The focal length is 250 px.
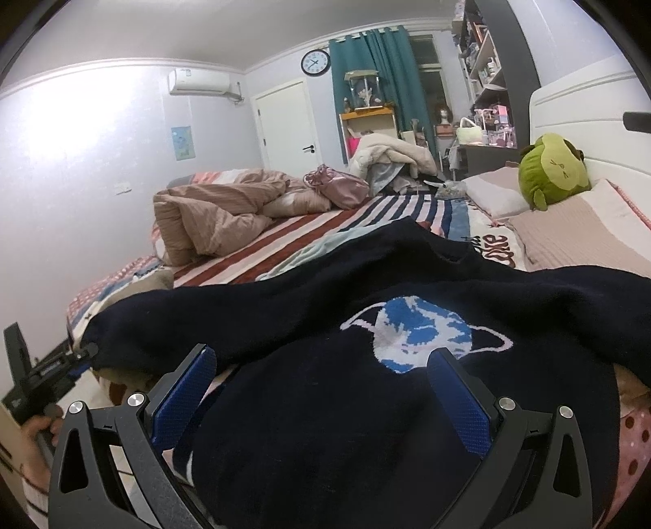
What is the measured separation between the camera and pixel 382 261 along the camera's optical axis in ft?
1.19

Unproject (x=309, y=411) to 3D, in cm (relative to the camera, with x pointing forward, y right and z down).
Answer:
(22.5, -1.1, 13.4)

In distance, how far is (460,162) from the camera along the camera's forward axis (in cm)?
139.2

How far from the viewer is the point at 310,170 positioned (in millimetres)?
3246

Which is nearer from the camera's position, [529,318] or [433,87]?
[529,318]

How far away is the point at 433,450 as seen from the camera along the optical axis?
0.521 feet

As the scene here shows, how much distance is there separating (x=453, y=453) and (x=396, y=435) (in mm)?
56

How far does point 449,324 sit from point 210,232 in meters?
0.72

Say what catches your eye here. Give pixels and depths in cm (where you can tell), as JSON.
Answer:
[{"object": "wide bed", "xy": [309, 228], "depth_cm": 94.2}, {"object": "crumpled pink quilt", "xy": [220, 208], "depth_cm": 81.7}, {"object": "teal curtain", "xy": [400, 75], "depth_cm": 206.4}, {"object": "round wall clock", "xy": [315, 62], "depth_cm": 241.4}, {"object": "navy sweater", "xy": [366, 387], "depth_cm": 24.2}, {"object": "green plush toy", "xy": [551, 171]}]

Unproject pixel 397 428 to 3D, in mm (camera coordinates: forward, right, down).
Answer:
(184, 67, 133)

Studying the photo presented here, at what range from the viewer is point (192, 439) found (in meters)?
0.21

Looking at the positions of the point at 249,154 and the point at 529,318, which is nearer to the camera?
the point at 529,318

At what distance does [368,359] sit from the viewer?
28.2 cm

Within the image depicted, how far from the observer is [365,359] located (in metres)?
0.28

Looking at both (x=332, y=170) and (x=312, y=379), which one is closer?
(x=312, y=379)

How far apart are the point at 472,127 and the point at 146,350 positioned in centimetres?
227.3

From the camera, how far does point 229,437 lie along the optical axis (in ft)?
0.70

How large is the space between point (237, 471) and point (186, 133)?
3134 mm
